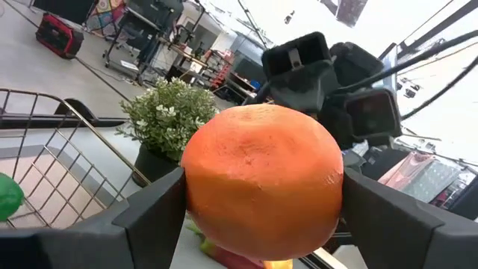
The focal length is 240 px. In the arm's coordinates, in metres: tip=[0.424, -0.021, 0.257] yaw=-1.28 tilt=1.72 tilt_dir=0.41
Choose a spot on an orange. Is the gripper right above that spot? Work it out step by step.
Orange: pixel (261, 173)
Spot straight below the gripper: below the image
Error right in the image ≈ -0.008 m
Error up in the image ≈ -0.024 m (as if seen from straight overhead; perspective puts the point's pixel above the landing spot)
Image right, in the arm's axes = (cos(yaw), sin(yaw)) = (cos(-1.28), sin(-1.28)) = (0.287, -0.958)
Image up, in the arm's axes = (-sin(yaw), cos(yaw)) = (0.958, 0.287)
Move = error right · image right + error up · image up = -0.008 · (0.287, -0.958) + (-0.024) · (0.958, 0.287) = (-0.025, 0.001) m
Goal = tip + move = (0.424, -0.021) + (-0.025, 0.001) = (0.399, -0.020) m
Distance to move = √((-0.025)² + 0.001²) = 0.025 m
Lined up (within 0.02 m)? 0.025 ≥ 0.02, so no
